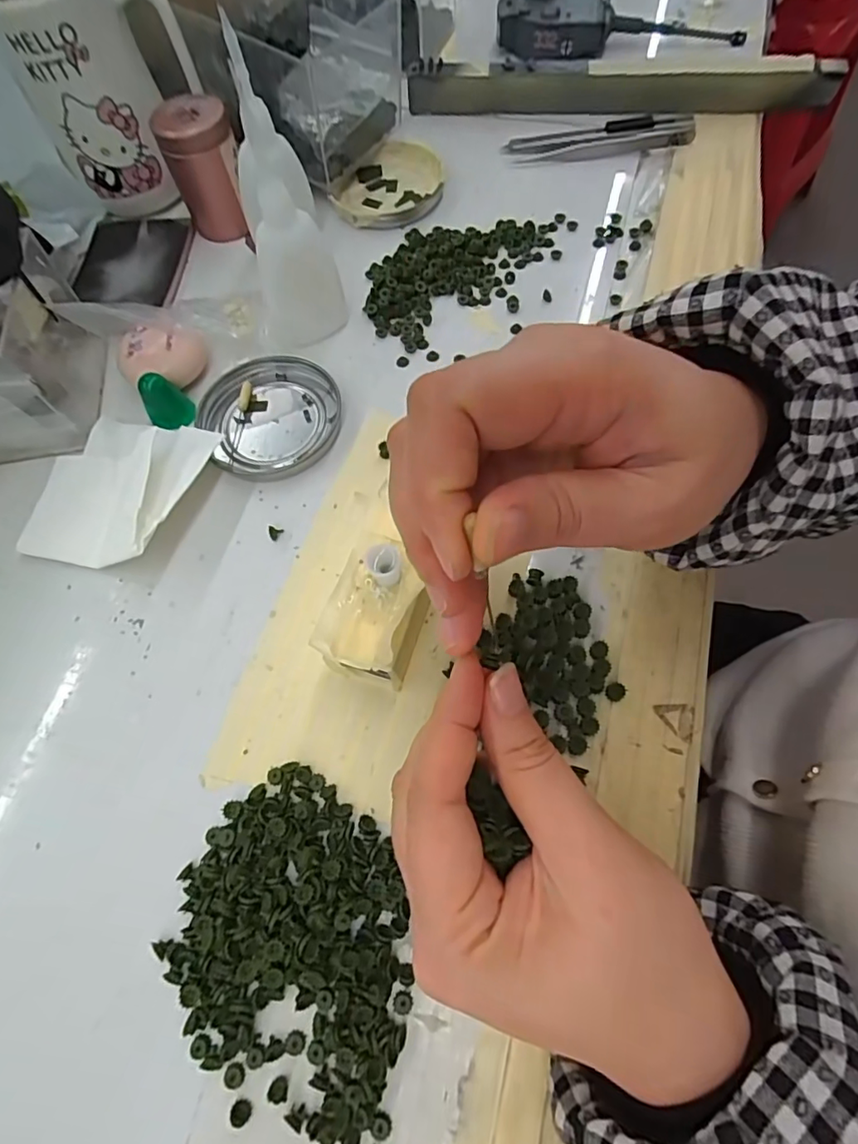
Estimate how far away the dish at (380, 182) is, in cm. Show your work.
Edge pixels: (432, 151), (356, 228)
Actual size ≈ 7.5 cm
Apparent size = √((432 - 356)² + (228 - 151)²) = 108 px
Focal length ≈ 540 px
Depth = focal length × actual size / apparent size = 540 × 7.5 / 108 = 37.5 cm
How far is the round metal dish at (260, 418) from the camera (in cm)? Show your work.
Edge pixels: (196, 418), (342, 418)
Actual size ≈ 8.1 cm
Apparent size = 342 - 196 = 146 px
Depth = focal length × actual size / apparent size = 540 × 8.1 / 146 = 30.0 cm
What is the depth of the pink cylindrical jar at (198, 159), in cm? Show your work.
Edge pixels: (179, 95), (232, 241)
Actual size ≈ 9.9 cm
Apparent size = √((232 - 179)² + (241 - 95)²) = 155 px
Depth = focal length × actual size / apparent size = 540 × 9.9 / 155 = 34.5 cm
